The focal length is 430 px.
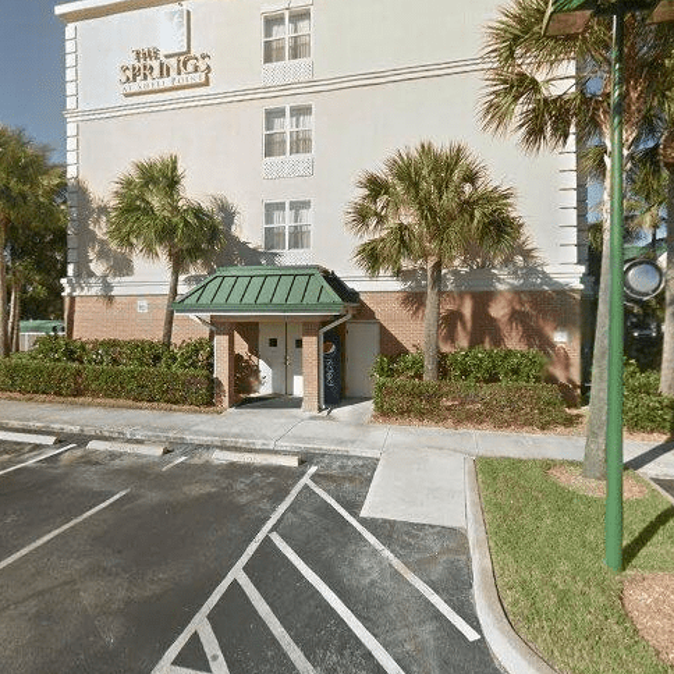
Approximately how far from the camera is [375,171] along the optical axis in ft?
47.8

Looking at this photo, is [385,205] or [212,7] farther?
[212,7]

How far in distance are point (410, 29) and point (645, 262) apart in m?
10.6

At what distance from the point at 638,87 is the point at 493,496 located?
7.30 meters

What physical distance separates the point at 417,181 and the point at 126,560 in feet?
32.3

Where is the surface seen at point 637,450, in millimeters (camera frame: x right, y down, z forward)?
(6556, 2451, 9777)

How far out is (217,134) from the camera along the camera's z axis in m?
15.7

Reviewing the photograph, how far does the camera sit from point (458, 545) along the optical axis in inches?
235

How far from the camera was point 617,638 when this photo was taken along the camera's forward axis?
405 cm

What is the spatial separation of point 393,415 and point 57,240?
69.9 ft

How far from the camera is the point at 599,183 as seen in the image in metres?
13.8

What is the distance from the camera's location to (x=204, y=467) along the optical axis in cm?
876

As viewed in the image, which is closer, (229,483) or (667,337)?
(229,483)

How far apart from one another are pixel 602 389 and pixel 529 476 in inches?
79.9

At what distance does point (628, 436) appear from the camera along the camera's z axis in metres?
10.6

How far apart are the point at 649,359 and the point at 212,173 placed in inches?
753

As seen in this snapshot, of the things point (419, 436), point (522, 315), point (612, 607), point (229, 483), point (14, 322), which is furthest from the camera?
point (14, 322)

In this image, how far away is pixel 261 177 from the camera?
1539 cm

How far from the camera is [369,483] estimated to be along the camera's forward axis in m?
8.06

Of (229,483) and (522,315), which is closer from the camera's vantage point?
(229,483)

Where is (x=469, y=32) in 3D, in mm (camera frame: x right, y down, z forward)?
(4359, -10030, 13757)

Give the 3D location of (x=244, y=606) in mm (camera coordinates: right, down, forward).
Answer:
(-985, 2827, 4707)

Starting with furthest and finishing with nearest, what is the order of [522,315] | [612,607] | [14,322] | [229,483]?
[14,322], [522,315], [229,483], [612,607]
